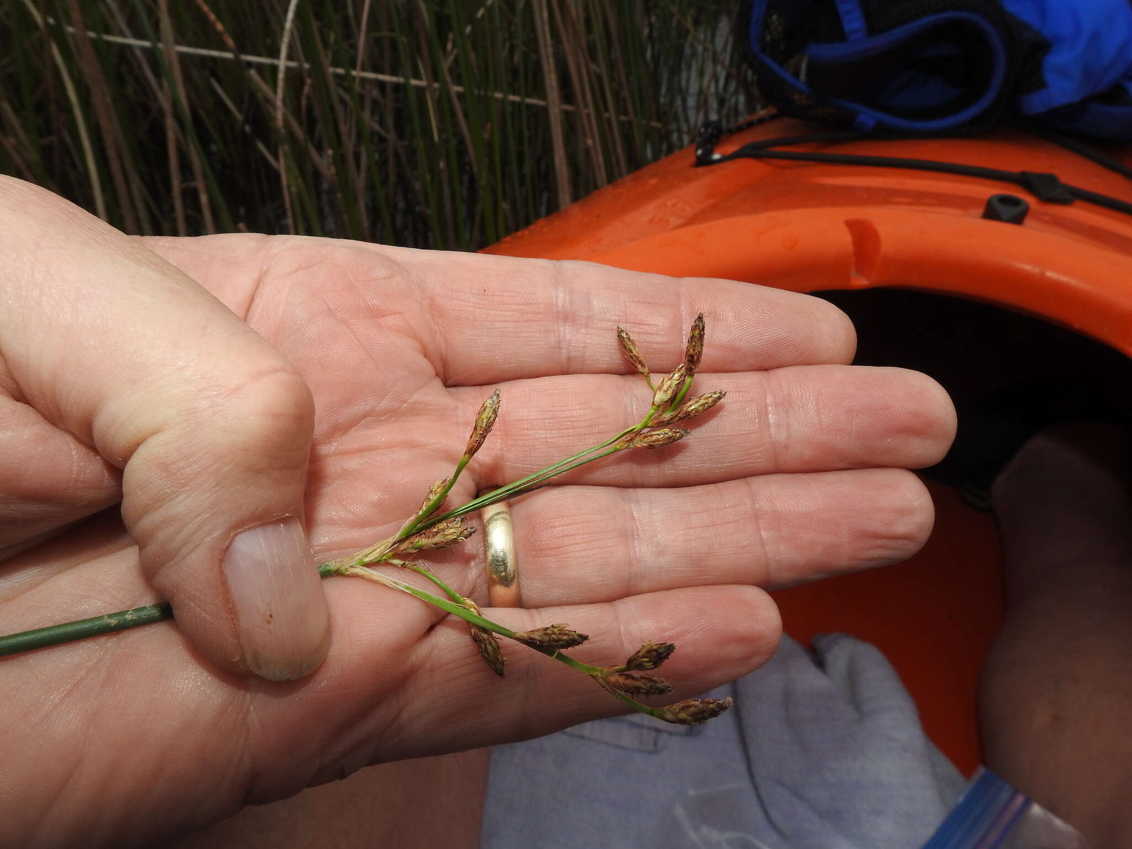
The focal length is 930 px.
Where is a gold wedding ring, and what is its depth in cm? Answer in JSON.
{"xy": [501, 556], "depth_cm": 18.0}
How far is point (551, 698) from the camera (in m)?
0.174
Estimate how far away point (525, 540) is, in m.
0.185
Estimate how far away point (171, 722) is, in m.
0.150
